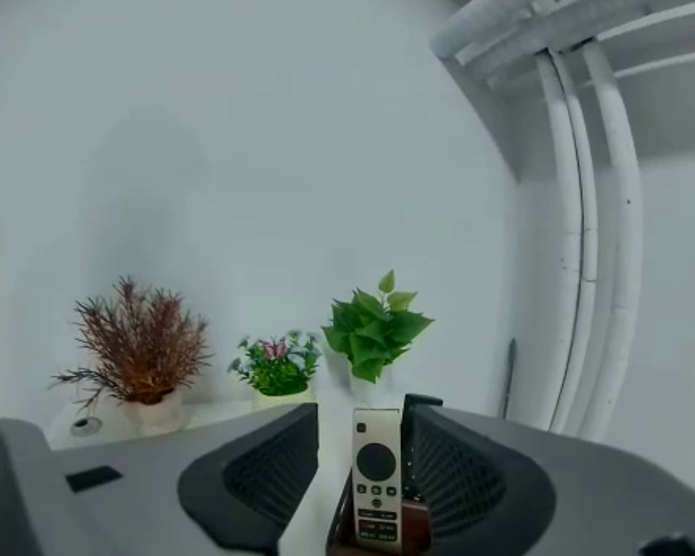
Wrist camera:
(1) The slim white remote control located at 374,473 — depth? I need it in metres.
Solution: approx. 0.165 metres
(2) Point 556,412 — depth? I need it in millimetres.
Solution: approx. 569 millimetres
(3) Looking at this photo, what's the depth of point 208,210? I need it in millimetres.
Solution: approx. 470 millimetres
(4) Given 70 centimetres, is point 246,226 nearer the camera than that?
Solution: yes
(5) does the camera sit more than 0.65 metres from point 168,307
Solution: no
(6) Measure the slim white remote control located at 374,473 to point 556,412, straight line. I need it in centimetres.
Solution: approx. 84.9 centimetres
